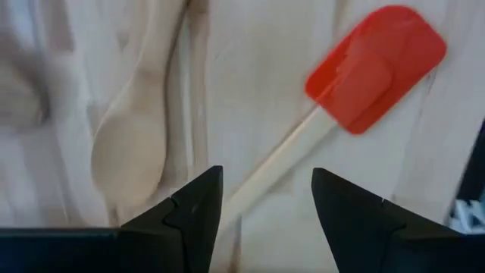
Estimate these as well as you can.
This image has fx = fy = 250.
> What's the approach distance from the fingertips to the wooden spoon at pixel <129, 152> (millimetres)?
100
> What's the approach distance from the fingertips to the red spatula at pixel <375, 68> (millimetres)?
81
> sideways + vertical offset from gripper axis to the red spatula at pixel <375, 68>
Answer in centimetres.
right by 8.2; up by 4.3
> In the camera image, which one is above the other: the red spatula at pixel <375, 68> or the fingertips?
the red spatula at pixel <375, 68>
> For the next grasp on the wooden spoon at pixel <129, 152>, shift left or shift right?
left
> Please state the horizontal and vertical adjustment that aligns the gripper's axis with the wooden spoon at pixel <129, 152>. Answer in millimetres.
left by 111; down by 29
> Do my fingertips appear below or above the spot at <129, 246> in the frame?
above
